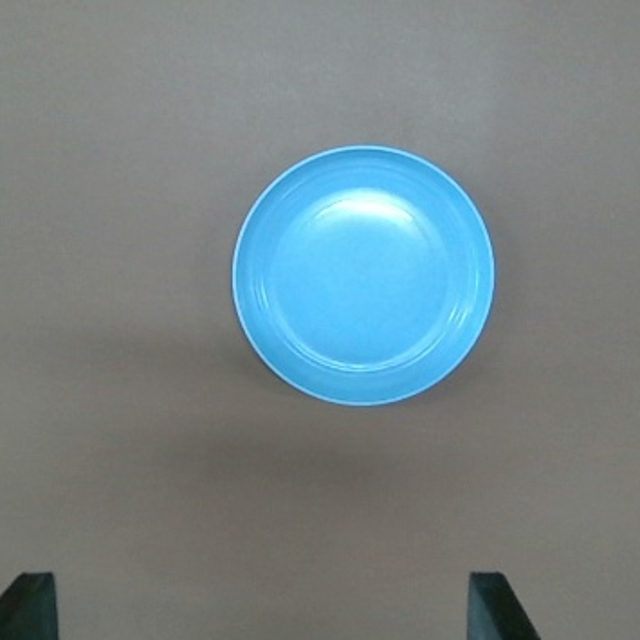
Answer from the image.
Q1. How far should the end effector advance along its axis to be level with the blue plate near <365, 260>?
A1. about 0.386 m

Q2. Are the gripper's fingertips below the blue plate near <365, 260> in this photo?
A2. yes

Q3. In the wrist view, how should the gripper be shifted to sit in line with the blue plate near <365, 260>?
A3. right by 0.053 m and up by 0.077 m

